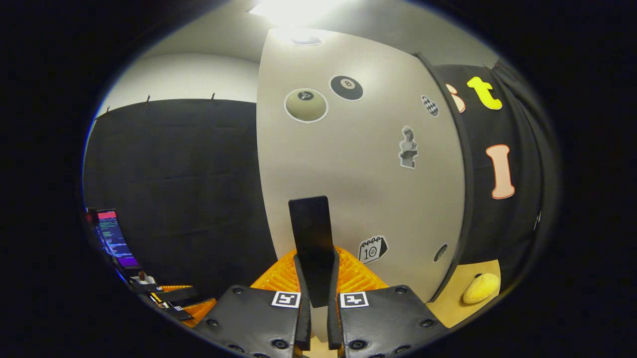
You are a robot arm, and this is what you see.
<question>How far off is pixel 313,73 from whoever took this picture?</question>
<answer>About 4.3 inches.</answer>
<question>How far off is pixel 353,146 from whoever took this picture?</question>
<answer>About 4.6 inches.</answer>
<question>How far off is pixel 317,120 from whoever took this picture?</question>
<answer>About 4.3 inches.</answer>
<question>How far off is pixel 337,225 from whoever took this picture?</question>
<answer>About 4.5 inches.</answer>
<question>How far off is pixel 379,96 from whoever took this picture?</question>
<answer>About 5.0 inches.</answer>
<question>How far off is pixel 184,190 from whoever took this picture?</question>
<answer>About 25.2 inches.</answer>
